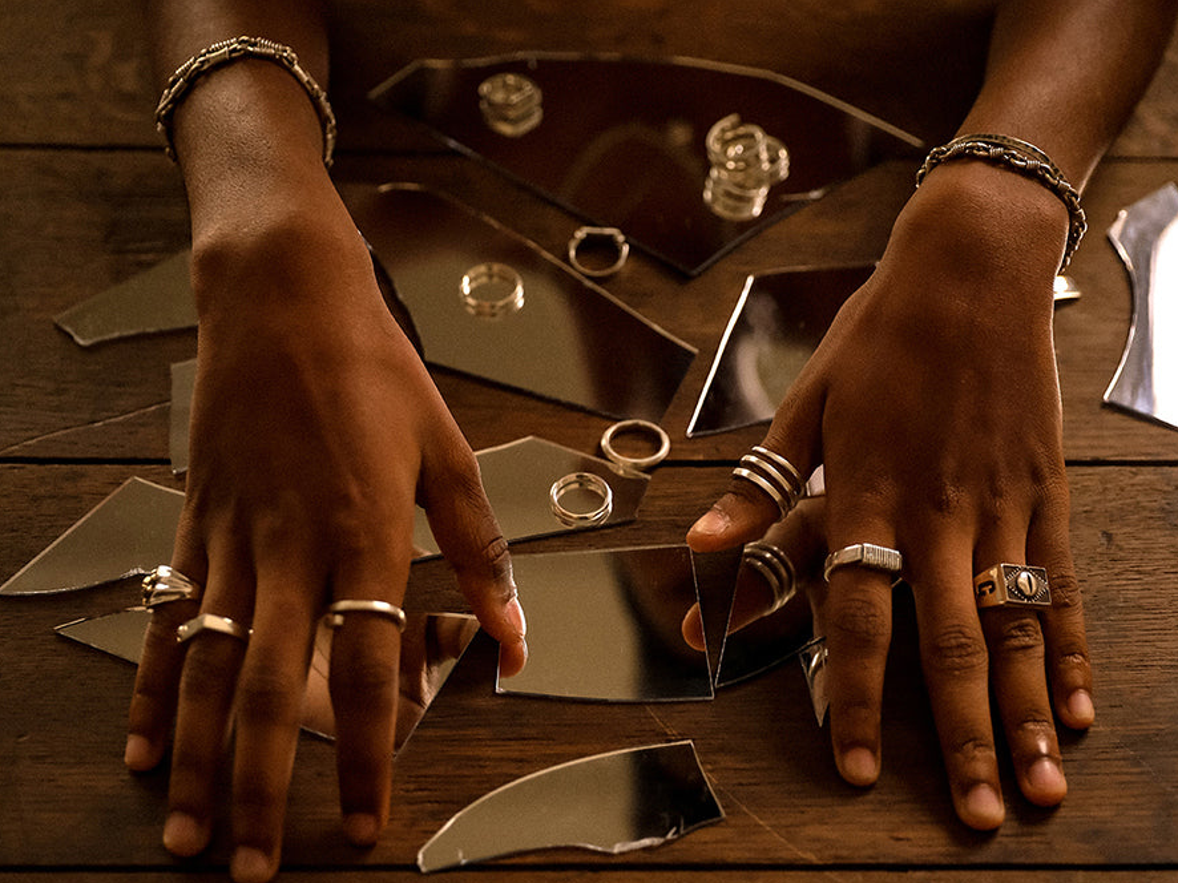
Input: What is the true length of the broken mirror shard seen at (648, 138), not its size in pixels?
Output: About 7.8 inches.
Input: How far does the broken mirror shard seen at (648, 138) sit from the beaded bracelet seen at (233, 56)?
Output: About 6.0 inches.
